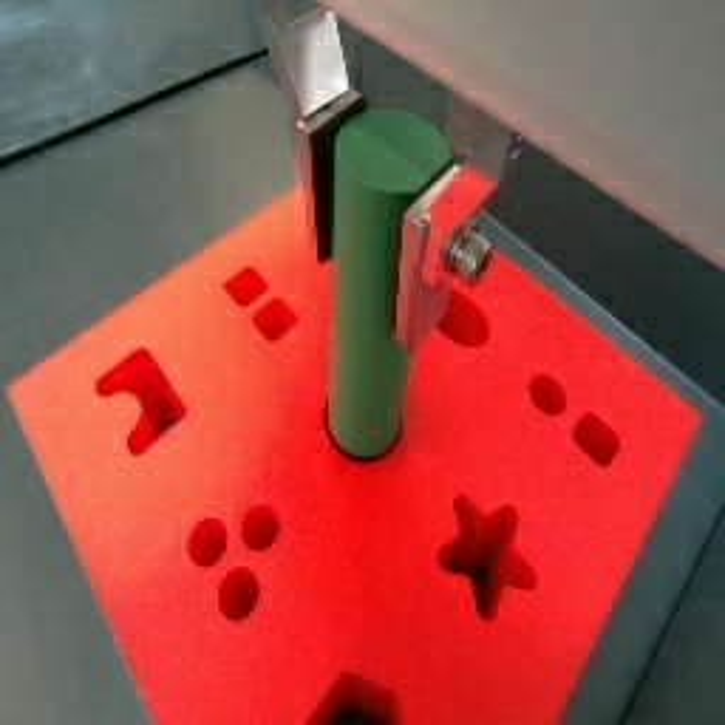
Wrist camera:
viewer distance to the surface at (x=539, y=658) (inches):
6.0
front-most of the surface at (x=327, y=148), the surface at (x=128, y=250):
surface at (x=327, y=148)
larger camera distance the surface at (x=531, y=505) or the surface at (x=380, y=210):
surface at (x=531, y=505)
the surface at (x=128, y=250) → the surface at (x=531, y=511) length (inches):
11.7
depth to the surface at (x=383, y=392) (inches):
6.4
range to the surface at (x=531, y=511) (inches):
7.1
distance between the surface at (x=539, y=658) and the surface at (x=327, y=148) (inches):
5.8
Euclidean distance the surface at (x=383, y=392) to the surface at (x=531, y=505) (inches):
2.9
